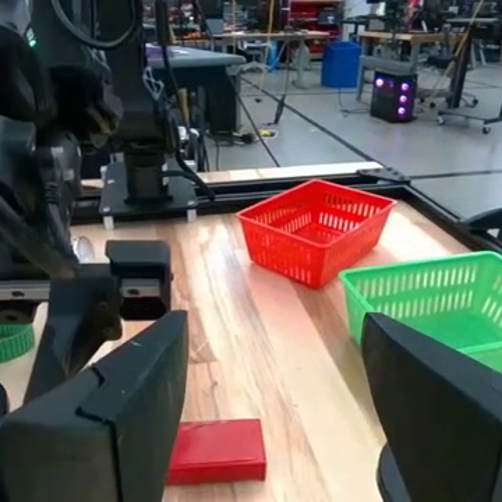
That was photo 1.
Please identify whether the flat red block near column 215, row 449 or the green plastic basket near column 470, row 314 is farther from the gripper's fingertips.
the green plastic basket
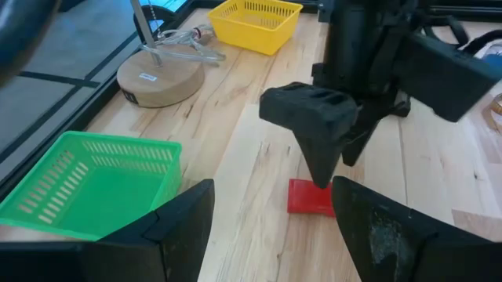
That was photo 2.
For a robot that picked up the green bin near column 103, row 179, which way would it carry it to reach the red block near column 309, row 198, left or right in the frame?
right
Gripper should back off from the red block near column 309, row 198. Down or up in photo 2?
up
